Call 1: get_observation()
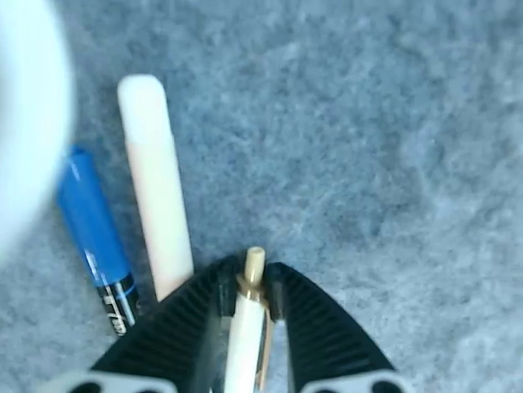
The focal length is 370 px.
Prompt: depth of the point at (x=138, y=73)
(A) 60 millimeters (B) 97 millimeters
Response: (B)

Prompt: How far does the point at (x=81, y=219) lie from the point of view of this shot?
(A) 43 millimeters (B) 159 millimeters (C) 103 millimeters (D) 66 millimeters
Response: (C)

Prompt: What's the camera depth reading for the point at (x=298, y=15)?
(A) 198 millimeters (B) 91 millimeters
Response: (B)

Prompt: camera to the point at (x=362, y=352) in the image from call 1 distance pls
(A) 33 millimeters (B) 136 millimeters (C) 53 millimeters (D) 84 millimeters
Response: (D)

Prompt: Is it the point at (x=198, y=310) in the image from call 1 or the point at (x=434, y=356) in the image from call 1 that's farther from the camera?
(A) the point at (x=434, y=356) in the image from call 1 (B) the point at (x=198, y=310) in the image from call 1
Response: (A)

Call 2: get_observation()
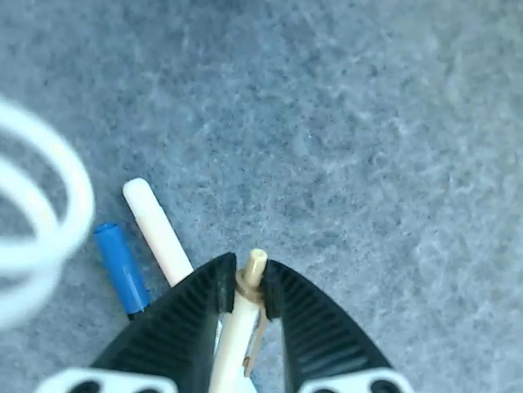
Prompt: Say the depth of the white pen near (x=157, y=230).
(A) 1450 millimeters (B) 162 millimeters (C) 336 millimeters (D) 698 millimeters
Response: (B)

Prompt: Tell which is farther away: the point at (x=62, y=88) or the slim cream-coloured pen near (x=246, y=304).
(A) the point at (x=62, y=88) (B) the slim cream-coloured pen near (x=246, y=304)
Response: (A)

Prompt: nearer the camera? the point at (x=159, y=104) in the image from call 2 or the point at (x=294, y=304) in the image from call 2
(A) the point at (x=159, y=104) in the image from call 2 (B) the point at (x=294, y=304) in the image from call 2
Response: (B)

